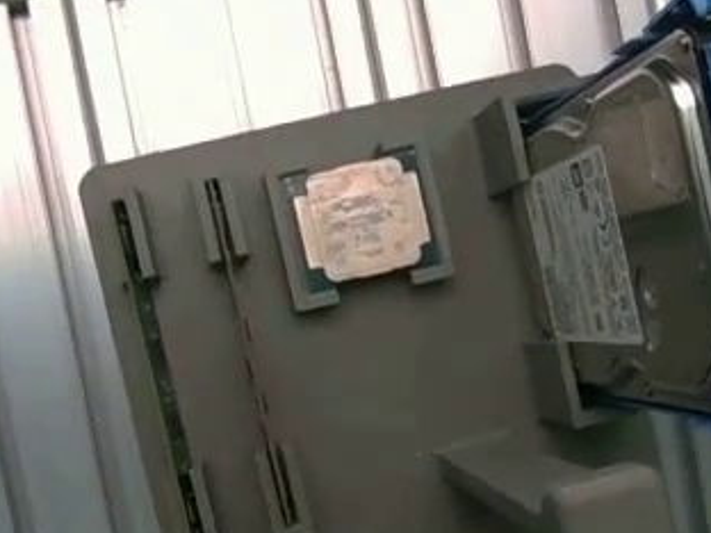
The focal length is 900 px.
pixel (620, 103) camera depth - 26.4 centimetres.
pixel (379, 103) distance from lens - 37.3 centimetres.
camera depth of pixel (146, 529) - 35.4 centimetres.
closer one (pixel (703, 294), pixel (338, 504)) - Pixel (703, 294).
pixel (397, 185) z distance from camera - 35.6 centimetres.
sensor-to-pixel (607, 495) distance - 23.3 centimetres.
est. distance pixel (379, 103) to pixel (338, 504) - 16.3 centimetres.
